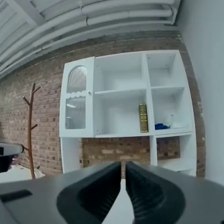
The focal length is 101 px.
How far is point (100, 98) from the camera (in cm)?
84.8
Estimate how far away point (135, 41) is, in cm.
112.4
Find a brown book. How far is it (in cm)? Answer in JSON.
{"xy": [143, 117], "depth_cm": 74.3}
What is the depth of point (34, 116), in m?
1.17
